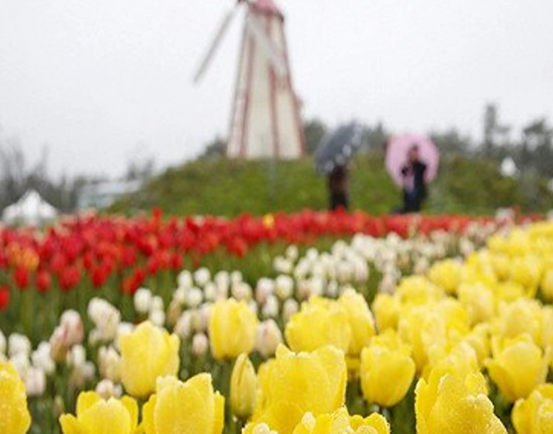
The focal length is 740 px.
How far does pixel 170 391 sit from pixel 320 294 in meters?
2.85

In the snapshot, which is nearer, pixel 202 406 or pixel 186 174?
pixel 202 406

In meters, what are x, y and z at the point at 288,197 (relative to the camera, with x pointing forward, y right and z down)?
(21.22, 0.35, -0.56)

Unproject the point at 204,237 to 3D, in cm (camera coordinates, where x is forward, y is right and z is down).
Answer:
(578, -56, 16)

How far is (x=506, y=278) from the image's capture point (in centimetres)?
364

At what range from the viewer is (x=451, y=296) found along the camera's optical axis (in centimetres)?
318

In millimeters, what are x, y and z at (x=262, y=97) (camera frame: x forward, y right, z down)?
(25189, -473, -4041)

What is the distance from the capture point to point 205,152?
5207 cm

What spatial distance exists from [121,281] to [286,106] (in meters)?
21.1

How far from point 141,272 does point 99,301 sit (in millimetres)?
1102

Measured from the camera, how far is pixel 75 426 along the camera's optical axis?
1118 millimetres

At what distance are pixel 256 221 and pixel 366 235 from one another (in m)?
1.13

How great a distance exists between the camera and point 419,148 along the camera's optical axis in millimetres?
16888

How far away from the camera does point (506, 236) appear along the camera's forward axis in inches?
340

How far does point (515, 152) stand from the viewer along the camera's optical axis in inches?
2157

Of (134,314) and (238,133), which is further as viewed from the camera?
(238,133)

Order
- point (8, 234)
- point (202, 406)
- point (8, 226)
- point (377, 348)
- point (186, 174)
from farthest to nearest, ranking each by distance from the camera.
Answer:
point (186, 174)
point (8, 226)
point (8, 234)
point (377, 348)
point (202, 406)

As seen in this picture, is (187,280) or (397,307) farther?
(187,280)

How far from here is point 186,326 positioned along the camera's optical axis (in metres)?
2.74

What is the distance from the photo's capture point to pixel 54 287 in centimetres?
490

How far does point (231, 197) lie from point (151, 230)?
15.6 meters

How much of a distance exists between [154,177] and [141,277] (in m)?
21.7

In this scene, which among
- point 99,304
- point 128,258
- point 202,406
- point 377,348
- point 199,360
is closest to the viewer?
point 202,406
